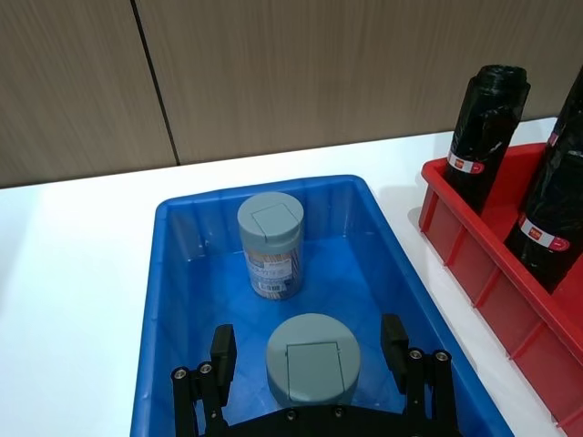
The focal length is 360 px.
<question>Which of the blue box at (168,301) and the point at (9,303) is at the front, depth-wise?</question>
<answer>blue box at (168,301)</answer>
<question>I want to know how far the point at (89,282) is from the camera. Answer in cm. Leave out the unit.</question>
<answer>32.8</answer>
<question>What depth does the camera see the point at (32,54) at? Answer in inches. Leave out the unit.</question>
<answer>13.9</answer>
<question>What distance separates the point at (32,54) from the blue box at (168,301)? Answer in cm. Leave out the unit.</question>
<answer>29.9</answer>
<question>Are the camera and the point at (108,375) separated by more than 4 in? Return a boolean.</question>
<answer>true</answer>
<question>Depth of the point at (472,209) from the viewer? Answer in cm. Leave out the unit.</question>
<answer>29.4</answer>
